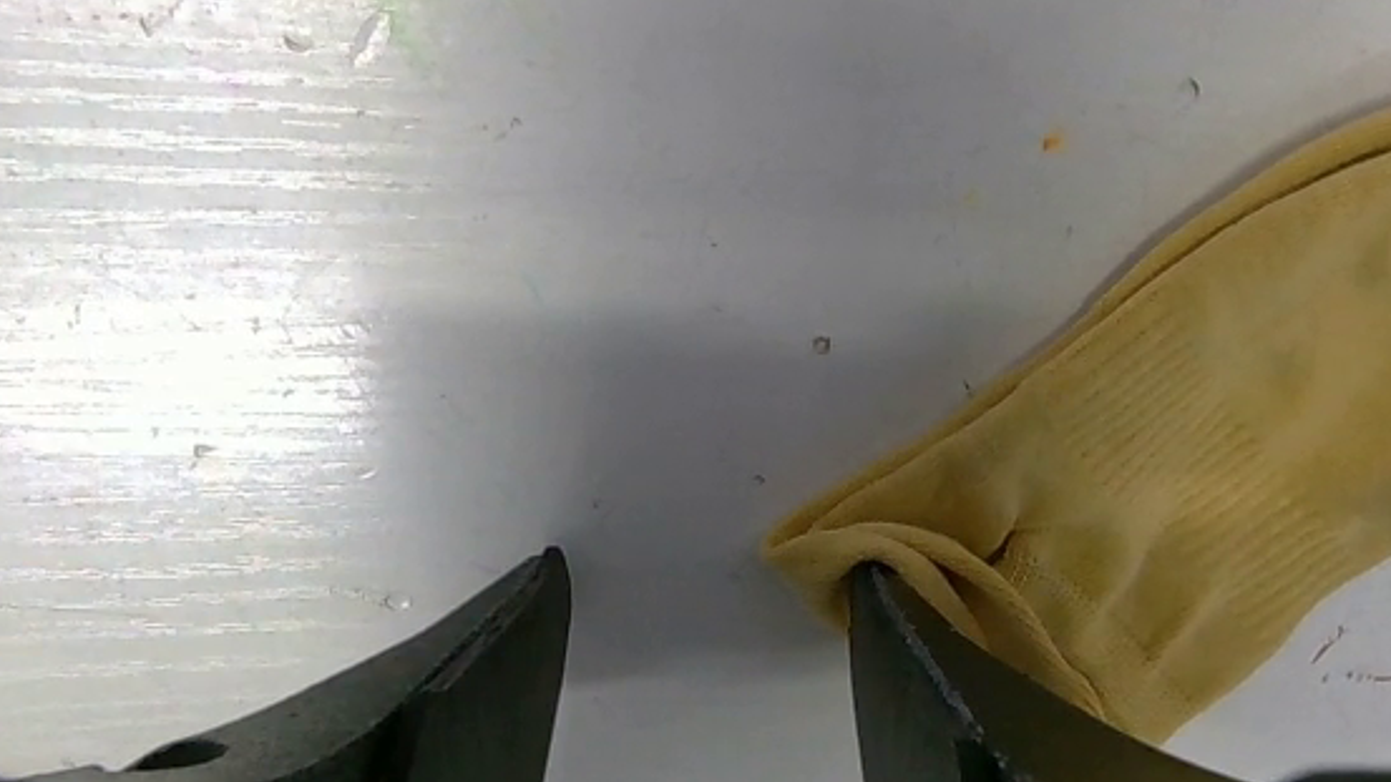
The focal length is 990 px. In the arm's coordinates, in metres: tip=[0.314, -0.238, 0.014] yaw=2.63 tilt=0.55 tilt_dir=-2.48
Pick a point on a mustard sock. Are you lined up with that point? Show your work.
Mustard sock: at (1314, 373)
Spot straight below the gripper: (696, 556)
Error right in the image ≈ 0.097 m
Error up in the image ≈ 0.028 m
Image right, in the arm's axes = (cos(yaw), sin(yaw)) = (cos(2.63), sin(2.63)) = (-0.872, 0.490)
Image up, in the arm's axes = (-sin(yaw), cos(yaw)) = (-0.490, -0.872)
Move = error right · image right + error up · image up = 0.097 · (-0.872, 0.490) + 0.028 · (-0.490, -0.872) = (-0.098, 0.023) m
Target = tip + move = (0.314, -0.238) + (-0.098, 0.023) = (0.216, -0.215) m
Distance to move = √((-0.098)² + 0.023²) = 0.101 m
Lined up (within 0.02 m)? 0.101 ≥ 0.02, so no
